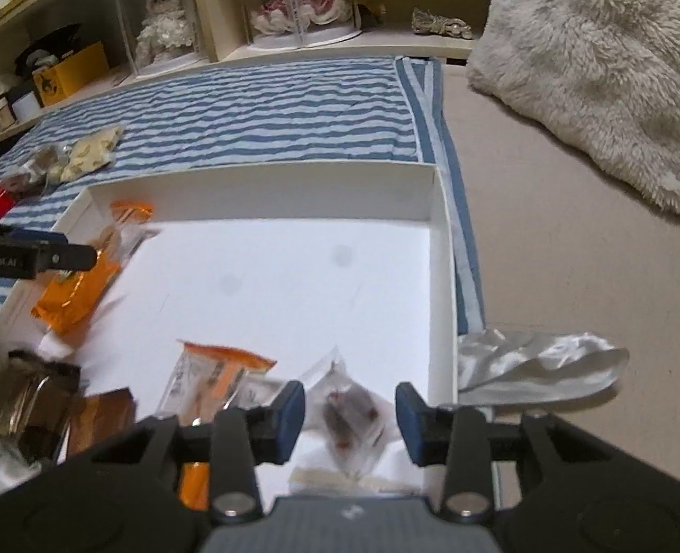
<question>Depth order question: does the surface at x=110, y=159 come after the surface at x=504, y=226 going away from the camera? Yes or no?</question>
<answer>yes</answer>
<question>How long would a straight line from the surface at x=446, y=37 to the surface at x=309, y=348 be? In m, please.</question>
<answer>0.577 m</answer>
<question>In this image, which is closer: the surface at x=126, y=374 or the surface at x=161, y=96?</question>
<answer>the surface at x=126, y=374</answer>
